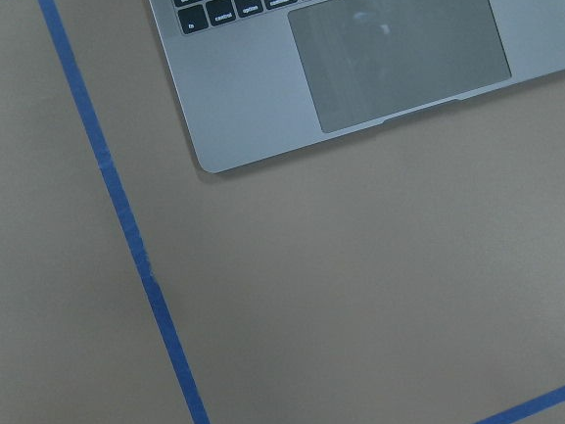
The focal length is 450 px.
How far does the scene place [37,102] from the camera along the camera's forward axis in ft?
0.990

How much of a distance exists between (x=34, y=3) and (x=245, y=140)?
168mm

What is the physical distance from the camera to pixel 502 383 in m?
0.320

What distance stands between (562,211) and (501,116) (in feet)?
0.264

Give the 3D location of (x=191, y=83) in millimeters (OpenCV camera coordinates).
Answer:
(-61, -86, 303)

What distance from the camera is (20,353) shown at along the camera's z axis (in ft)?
0.986

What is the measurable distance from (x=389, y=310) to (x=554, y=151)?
164 millimetres

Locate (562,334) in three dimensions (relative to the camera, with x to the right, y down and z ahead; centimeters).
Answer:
(19.9, 8.7, 32.3)

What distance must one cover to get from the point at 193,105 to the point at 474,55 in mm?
197

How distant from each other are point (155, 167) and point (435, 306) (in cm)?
21.5

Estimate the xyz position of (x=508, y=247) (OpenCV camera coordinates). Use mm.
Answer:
(159, 25, 320)

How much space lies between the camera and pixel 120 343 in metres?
0.305

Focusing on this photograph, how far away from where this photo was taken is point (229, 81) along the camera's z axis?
1.000 feet

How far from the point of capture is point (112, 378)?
0.304m

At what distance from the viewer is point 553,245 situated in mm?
322

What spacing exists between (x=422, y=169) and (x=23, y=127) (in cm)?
27.2

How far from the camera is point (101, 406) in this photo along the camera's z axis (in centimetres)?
30.4

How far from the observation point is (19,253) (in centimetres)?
30.1
